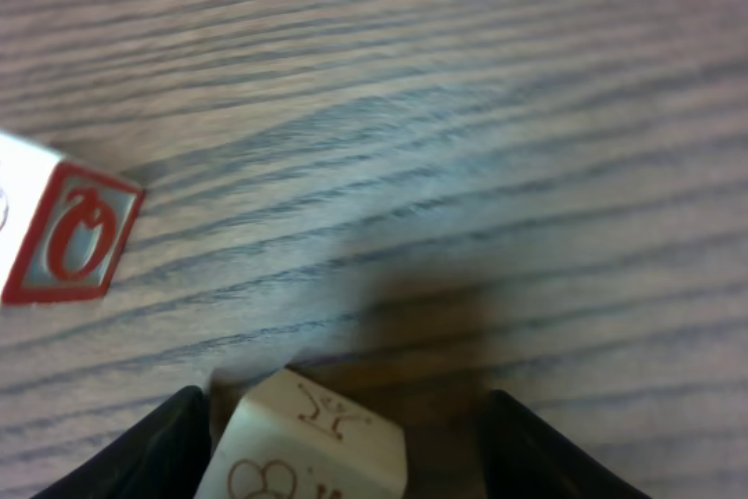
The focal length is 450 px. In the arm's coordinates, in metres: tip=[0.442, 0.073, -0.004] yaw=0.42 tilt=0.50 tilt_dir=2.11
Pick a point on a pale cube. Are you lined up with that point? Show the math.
Pale cube: at (319, 442)
Spot straight below the gripper: (353, 412)
Offset right in the picture ~ -0.004 m
Offset up in the picture ~ 0.001 m
Picture right, in the arm's axes = (cos(yaw), sin(yaw)) = (cos(0.42), sin(0.42)) = (0.913, 0.408)
Picture up, in the arm's axes = (-sin(yaw), cos(yaw)) = (-0.408, 0.913)
Move = offset right * picture right + offset up * picture up = -0.004 * (0.913, 0.408) + 0.001 * (-0.408, 0.913) = (-0.004, -0.001) m
Goal = tip + move = (0.442, 0.073) + (-0.004, -0.001) = (0.438, 0.072) m
Length of the move = sqrt((-0.004)**2 + (-0.001)**2) = 0.004 m
Lined up (within 0.02 m)? 0.004 < 0.02, so yes
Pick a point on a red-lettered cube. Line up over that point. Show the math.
Red-lettered cube: at (28, 208)
Spot straight below the gripper: (353, 412)
Offset right in the picture ~ -0.056 m
Offset up in the picture ~ 0.041 m
Picture right, in the arm's axes = (cos(yaw), sin(yaw)) = (cos(0.42), sin(0.42)) = (0.913, 0.408)
Picture up, in the arm's axes = (-sin(yaw), cos(yaw)) = (-0.408, 0.913)
Move = offset right * picture right + offset up * picture up = -0.056 * (0.913, 0.408) + 0.041 * (-0.408, 0.913) = (-0.068, 0.015) m
Goal = tip + move = (0.442, 0.073) + (-0.068, 0.015) = (0.374, 0.088) m
Length of the move = sqrt((-0.068)**2 + 0.015**2) = 0.070 m
Lined up before moving (within 0.02 m)? 0.070 >= 0.02, so no
